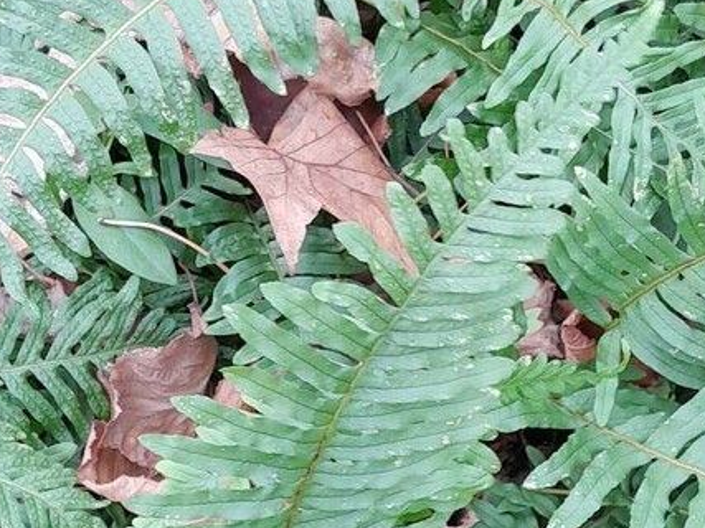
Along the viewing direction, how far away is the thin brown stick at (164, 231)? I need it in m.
0.631 m.
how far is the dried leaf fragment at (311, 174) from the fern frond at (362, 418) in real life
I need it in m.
0.159 m.
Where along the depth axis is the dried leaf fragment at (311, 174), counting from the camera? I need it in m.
0.623 m.
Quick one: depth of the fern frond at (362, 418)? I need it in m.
0.491 m.
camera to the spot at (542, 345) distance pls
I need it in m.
0.630 m.
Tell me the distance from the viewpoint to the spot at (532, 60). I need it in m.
0.595 m.
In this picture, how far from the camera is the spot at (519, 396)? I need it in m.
0.558 m.
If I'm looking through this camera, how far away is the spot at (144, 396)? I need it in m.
0.637 m.
